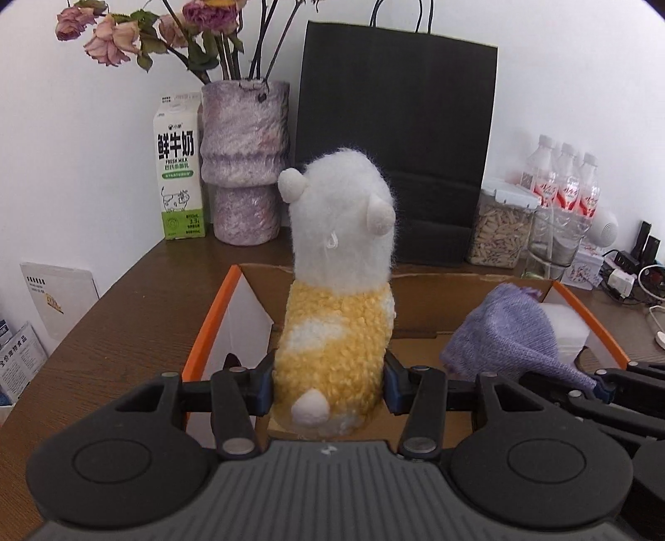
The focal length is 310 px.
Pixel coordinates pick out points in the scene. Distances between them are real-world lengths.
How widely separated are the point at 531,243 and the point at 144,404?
49.0 centimetres

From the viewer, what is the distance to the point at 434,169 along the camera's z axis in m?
0.369

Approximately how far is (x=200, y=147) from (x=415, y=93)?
31.0 centimetres

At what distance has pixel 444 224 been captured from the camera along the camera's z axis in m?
0.404

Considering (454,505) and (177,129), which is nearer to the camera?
(454,505)

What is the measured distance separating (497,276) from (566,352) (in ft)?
0.328

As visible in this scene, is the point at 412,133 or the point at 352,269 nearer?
the point at 352,269

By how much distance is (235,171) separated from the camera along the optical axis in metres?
0.375

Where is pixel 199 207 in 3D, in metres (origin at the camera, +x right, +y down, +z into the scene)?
(-0.202, -0.109, 0.443)

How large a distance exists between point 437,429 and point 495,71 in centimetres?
41.4

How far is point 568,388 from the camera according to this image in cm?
12.5

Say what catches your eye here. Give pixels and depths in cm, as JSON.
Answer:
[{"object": "open cardboard box", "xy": [212, 321], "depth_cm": 19.0}, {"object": "pouch", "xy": [505, 337], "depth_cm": 17.5}, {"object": "plush alpaca", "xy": [339, 300], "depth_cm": 13.3}, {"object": "milk carton", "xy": [179, 167], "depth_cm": 40.4}]

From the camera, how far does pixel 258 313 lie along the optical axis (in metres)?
0.263

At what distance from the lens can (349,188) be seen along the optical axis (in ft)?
0.397

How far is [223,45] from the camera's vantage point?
0.937 feet

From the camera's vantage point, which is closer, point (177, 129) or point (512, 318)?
point (512, 318)

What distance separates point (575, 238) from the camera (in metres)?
0.380

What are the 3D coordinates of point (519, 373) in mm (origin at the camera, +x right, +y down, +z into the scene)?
(116, 58, 158)
